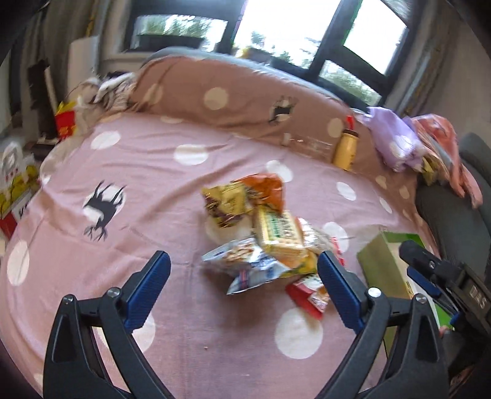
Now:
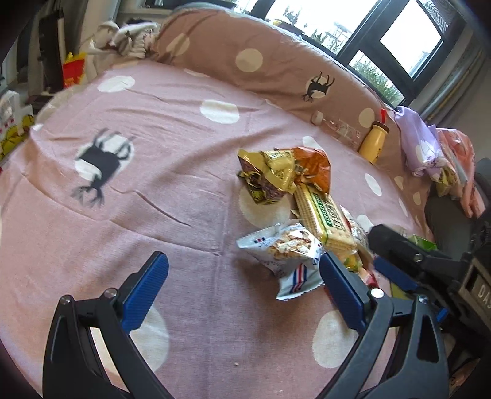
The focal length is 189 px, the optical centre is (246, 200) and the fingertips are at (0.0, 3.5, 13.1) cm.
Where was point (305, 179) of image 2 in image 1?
[262, 201]
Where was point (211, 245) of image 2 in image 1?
[184, 261]
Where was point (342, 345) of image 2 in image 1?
[308, 338]
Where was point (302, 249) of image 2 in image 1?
[244, 256]
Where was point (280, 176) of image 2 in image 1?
[232, 204]
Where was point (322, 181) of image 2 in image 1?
[275, 200]
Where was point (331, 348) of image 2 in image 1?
[296, 341]
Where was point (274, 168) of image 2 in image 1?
[226, 198]
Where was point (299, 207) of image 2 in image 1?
[255, 225]
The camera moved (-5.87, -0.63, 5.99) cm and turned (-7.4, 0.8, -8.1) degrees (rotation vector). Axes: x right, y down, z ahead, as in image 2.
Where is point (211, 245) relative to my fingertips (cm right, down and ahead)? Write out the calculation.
In image 1: (184, 261)
Lens distortion: too large to triangulate
Depth: about 17.3 cm
Right of the camera: about -3.3 cm
Down from the camera: about 4.3 cm
From the fingertips = (right, down, depth) - fingertips = (-3.3, 4.3, 17.3) - (0.0, 3.5, 13.1) = (-3.3, 0.8, 4.2) cm
Is that point where the fingertips would close? no
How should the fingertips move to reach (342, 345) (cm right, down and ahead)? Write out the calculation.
In image 1: (308, 338)
Lens distortion: too large to triangulate
Depth: about 15.1 cm
Right of the camera: about 11.3 cm
Down from the camera: about 17.0 cm
From the fingertips = (right, down, depth) - fingertips = (11.3, 17.0, 15.1) - (0.0, 3.5, 13.1) = (11.3, 13.5, 2.0) cm
Is that point where the fingertips would close? no
